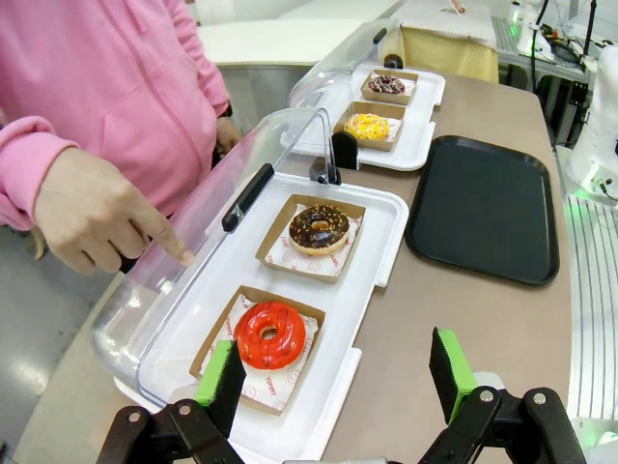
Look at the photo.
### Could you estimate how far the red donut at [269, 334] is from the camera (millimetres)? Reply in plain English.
448 millimeters or so.

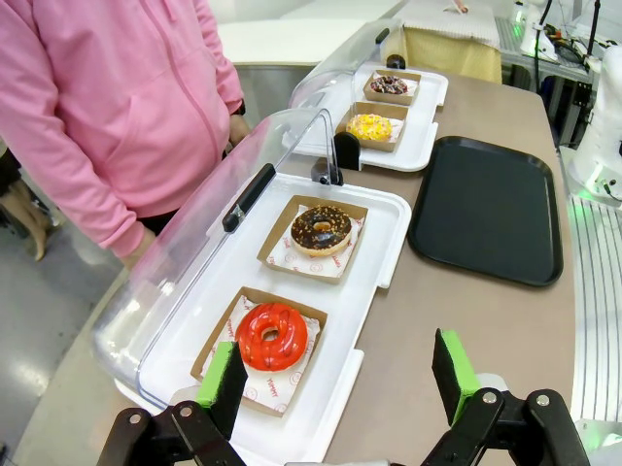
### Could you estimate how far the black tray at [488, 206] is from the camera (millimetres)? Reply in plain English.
571 millimeters or so.

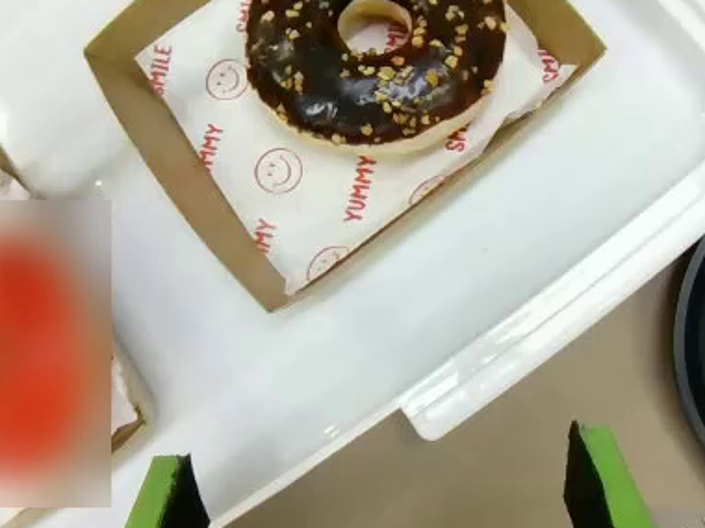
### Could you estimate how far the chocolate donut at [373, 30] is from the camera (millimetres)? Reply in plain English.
235 millimeters or so.

